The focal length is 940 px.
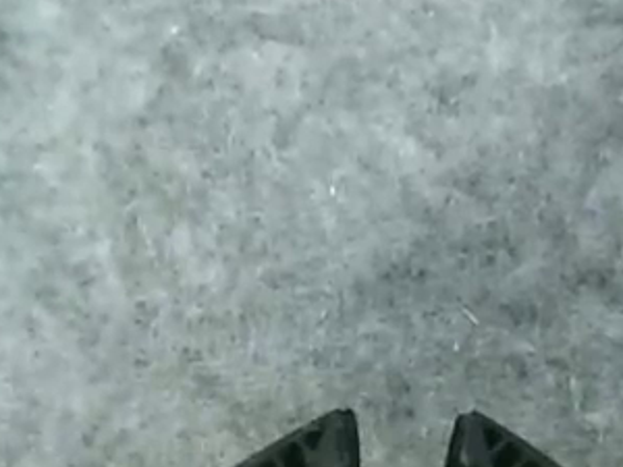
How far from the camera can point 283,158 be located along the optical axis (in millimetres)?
152

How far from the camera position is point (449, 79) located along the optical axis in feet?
0.50

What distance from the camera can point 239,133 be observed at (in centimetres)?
15.2

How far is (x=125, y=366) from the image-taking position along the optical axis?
150 millimetres

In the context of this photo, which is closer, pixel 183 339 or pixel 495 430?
pixel 495 430

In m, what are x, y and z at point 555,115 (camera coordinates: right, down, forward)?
(0.040, -0.019, 0.152)

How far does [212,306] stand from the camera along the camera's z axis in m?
0.15

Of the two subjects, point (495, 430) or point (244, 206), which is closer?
point (495, 430)

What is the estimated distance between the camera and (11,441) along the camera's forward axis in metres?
0.15

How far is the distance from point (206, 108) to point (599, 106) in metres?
0.06

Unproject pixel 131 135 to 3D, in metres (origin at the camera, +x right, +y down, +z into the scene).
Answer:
(-0.028, -0.015, 0.151)

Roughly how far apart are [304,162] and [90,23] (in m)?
0.04

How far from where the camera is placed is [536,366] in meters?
0.15

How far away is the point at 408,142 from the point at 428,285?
0.02m

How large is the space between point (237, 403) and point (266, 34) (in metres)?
0.06

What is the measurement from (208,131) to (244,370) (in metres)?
0.04

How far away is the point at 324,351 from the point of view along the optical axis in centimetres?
15.1

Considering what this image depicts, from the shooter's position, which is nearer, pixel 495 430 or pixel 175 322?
pixel 495 430

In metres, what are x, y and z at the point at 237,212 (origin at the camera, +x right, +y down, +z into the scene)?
(-0.012, -0.003, 0.151)

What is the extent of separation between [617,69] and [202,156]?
6.9cm

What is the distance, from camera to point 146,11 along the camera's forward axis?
0.15m
